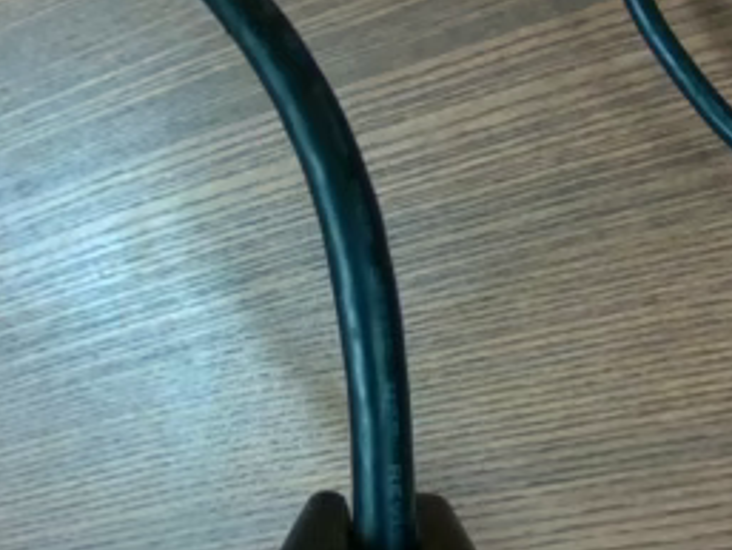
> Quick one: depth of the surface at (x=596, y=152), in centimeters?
20.2cm.
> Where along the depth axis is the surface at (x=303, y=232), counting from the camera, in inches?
9.0in.
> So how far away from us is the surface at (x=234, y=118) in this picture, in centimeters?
23.3cm.
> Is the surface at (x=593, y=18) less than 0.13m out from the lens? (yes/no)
No.
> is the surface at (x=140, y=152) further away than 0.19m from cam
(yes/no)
Yes.
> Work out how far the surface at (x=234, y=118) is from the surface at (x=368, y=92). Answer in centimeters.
3.6cm.
